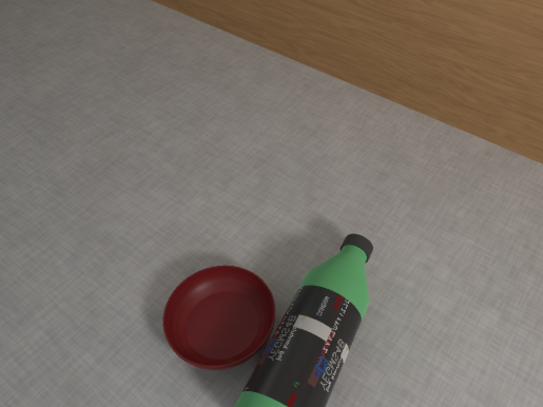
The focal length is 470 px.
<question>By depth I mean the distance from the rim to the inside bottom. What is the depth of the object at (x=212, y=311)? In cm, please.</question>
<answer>2.3</answer>
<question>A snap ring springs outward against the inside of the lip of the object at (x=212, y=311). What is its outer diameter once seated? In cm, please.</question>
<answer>9.8</answer>
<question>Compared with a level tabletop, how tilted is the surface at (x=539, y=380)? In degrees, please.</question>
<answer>0</answer>
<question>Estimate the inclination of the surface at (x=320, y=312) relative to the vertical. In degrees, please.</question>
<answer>89</answer>
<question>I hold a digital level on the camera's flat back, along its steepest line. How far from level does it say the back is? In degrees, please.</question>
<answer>41</answer>
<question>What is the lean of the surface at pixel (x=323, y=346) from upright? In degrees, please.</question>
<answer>63</answer>
